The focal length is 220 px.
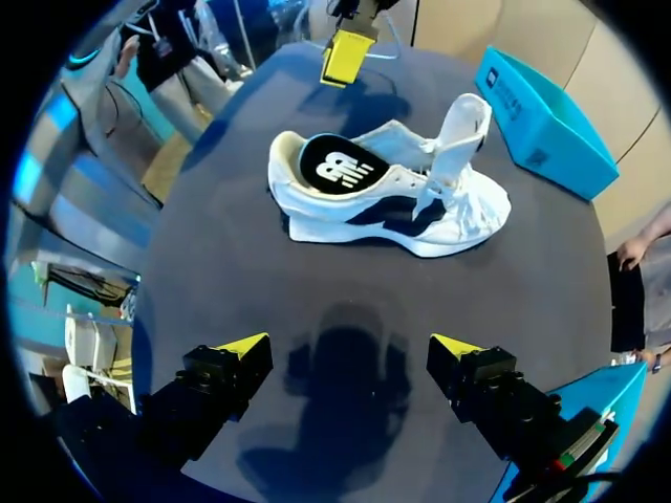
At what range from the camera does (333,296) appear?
243 mm

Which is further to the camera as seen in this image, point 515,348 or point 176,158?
point 176,158

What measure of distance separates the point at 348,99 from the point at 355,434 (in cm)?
54.3

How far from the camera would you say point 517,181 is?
0.296 metres

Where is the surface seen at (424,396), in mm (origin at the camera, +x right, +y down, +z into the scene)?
(84, 158, 205)

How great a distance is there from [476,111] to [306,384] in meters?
0.305

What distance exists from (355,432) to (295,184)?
0.269 m

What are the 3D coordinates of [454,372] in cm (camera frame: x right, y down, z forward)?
(4.3, 4.7, 7.5)

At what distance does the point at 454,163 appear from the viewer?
142 mm

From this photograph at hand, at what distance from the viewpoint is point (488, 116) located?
11.1 cm

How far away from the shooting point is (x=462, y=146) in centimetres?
12.0

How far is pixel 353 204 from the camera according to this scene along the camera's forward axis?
0.624ft

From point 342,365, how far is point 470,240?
0.659ft

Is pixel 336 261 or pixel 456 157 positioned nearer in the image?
pixel 456 157

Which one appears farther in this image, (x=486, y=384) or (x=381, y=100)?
(x=381, y=100)

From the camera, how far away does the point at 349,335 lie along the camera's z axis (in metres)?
0.230

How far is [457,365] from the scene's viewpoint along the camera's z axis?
0.074 meters
